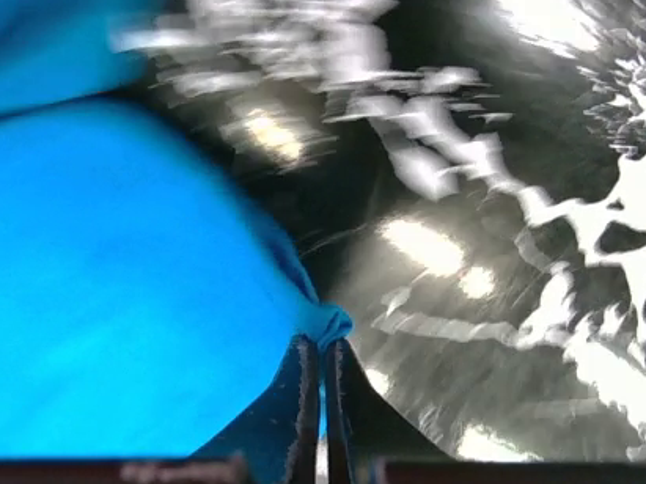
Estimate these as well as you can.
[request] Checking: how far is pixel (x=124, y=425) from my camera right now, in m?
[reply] 0.196
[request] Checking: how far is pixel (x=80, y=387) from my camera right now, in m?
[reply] 0.190
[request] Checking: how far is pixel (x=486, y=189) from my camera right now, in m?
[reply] 0.151
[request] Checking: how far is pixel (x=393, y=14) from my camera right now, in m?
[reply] 0.133
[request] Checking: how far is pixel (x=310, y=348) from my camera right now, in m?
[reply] 0.137
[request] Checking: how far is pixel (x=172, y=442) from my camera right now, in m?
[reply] 0.197
